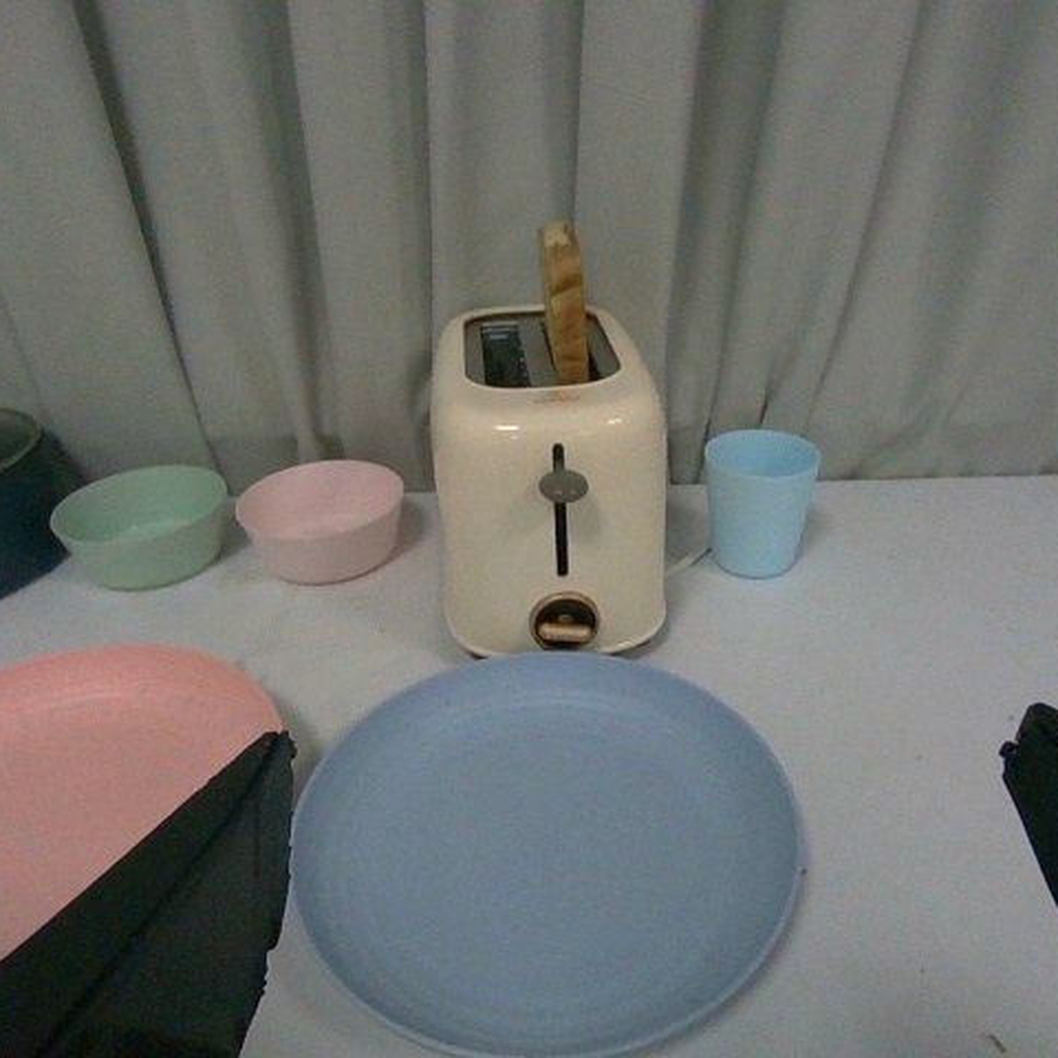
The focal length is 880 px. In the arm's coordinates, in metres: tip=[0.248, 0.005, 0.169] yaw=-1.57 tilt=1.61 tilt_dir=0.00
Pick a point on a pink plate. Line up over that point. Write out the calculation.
Pink plate: at (18, 818)
Where the gripper would land: below the image
Offset right in the image ≈ -0.276 m
Offset up in the image ≈ 0.235 m
Image right, in the arm's axes = (cos(yaw), sin(yaw)) = (cos(-1.57), sin(-1.57)) = (0.001, -1.000)
Image up, in the arm's axes = (-sin(yaw), cos(yaw)) = (1.000, 0.001)
Move = offset right × image right + offset up × image up = -0.276 × (0.001, -1.000) + 0.235 × (1.000, 0.001) = (0.235, 0.276) m
New position = tip + move = (0.248, 0.005) + (0.235, 0.276) = (0.483, 0.281) m
Length of the move = √(0.235² + 0.276²) = 0.362 m
Lined up to begin with (within 0.02 m)? 0.362 ≥ 0.02, so no
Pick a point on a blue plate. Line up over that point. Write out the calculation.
Blue plate: at (545, 847)
Where the gripper would land: below the image
Offset right in the image ≈ -0.017 m
Offset up in the image ≈ 0.215 m
Image right, in the arm's axes = (cos(yaw), sin(yaw)) = (cos(-1.57), sin(-1.57)) = (0.001, -1.000)
Image up, in the arm's axes = (-sin(yaw), cos(yaw)) = (1.000, 0.001)
Move = offset right × image right + offset up × image up = -0.017 × (0.001, -1.000) + 0.215 × (1.000, 0.001) = (0.215, 0.017) m
New position = tip + move = (0.248, 0.005) + (0.215, 0.017) = (0.463, 0.022) m
Length of the move = √(0.215² + 0.017²) = 0.216 m
Lined up to begin with (within 0.02 m)? 0.216 ≥ 0.02, so no
